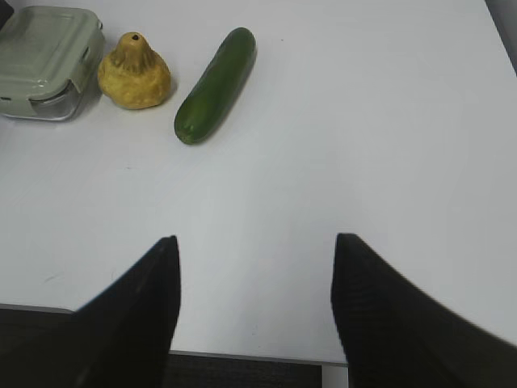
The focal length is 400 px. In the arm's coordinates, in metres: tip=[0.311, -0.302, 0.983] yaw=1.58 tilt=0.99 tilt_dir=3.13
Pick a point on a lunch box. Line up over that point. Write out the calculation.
Lunch box: pixel (44, 60)
Going straight down, the gripper lands at: (244, 364)
Gap right in the picture ~ -0.198 m
Gap up in the picture ~ 0.272 m
Picture right, in the arm's axes = (cos(yaw), sin(yaw)) = (cos(1.58), sin(1.58)) = (-0.009, 1.000)
Picture up, in the arm's axes = (-sin(yaw), cos(yaw)) = (-1.000, -0.009)
Move = gap right * picture right + gap up * picture up = -0.198 * (-0.009, 1.000) + 0.272 * (-1.000, -0.009) = (-0.270, -0.200) m
New position = tip + move = (0.311, -0.302) + (-0.270, -0.200) = (0.041, -0.502) m
Length of the move = sqrt((-0.270)**2 + (-0.200)**2) = 0.336 m
Lined up before the move (within 0.02 m)? 0.336 >= 0.02, so no
